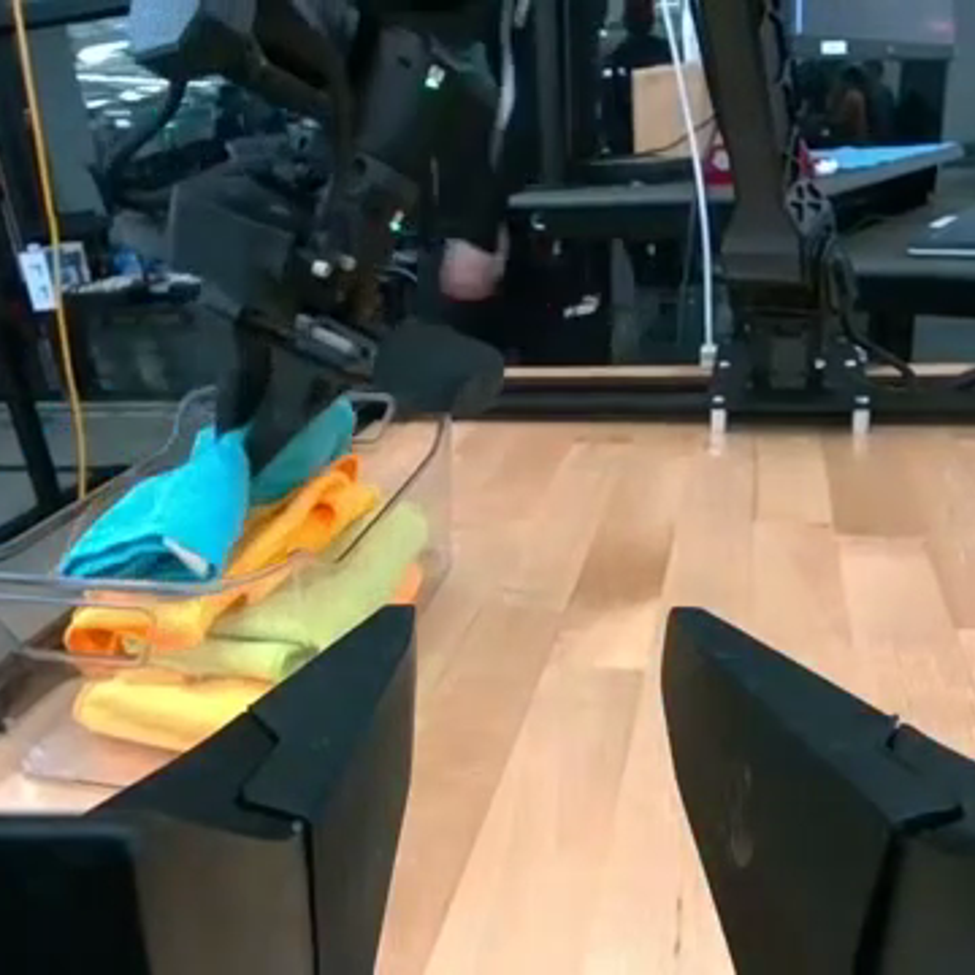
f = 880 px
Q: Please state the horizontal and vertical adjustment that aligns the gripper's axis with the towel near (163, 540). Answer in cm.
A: left by 13.2 cm, down by 7.9 cm
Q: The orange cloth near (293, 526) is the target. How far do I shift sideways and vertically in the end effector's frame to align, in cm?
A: left by 8.9 cm, down by 9.2 cm
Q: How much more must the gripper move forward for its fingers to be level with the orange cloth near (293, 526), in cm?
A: about 27.0 cm
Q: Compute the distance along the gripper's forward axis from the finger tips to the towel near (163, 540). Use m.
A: about 0.224 m
